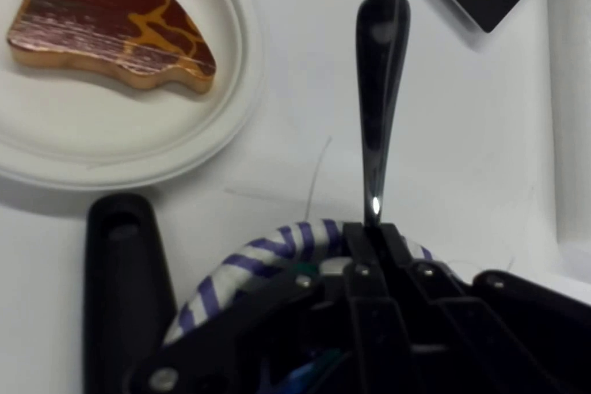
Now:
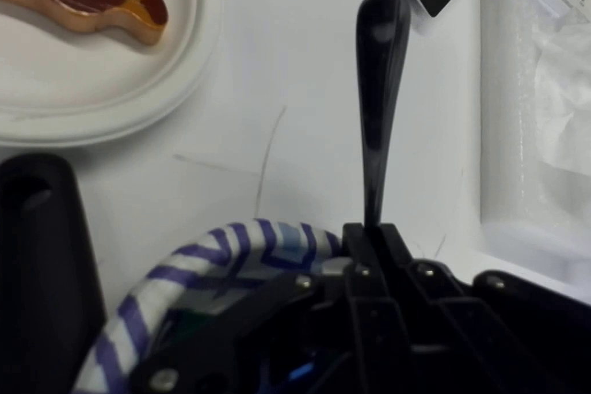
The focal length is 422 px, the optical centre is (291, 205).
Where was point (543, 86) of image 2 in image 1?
out of view
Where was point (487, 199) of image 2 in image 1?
[563, 217]
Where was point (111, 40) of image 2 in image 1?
[169, 93]
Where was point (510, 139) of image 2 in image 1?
[586, 151]
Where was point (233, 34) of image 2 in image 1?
[279, 74]
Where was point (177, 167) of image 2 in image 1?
[228, 199]
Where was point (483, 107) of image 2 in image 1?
[554, 119]
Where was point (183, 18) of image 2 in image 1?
[230, 68]
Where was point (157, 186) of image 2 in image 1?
[209, 218]
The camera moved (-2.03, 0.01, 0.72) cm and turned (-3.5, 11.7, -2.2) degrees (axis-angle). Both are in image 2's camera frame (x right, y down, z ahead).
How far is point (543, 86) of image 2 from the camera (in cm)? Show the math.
In image 1: out of view, so can't triangulate
Estimated depth: about 33.7 cm
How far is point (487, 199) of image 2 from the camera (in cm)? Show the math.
In image 1: (563, 217)
Lens distortion: small
Without the rotation = (563, 217) rotated by (3.5, -11.7, 2.2) degrees = (454, 199)
Parallax in x = 454 - 487 = -33 px
Pixels from centre = 454 - 291 = 163 px
Depth = (focal length * move right - pixels from centre * move ahead) / parallax = (422 * (-2.03) - 163 * 0.72) / (-33) = (-856.66 - 117.36) / (-33) = -974.02 / (-33) = 29.5 cm
